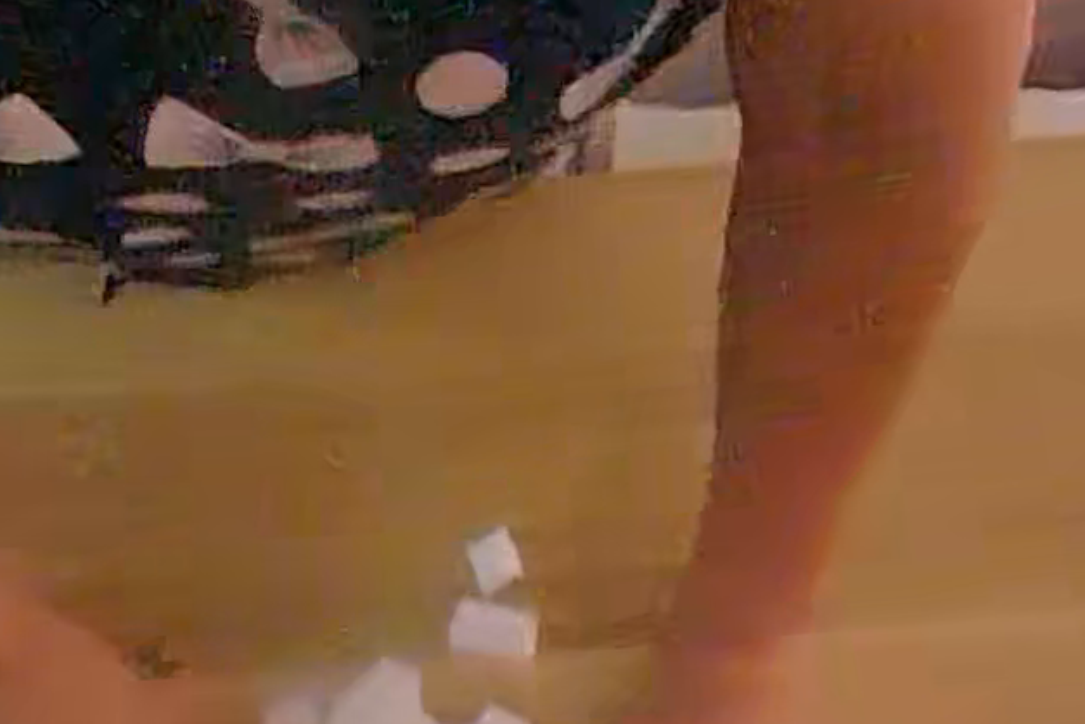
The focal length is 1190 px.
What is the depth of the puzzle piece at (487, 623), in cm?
53.7
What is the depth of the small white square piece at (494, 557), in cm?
54.6
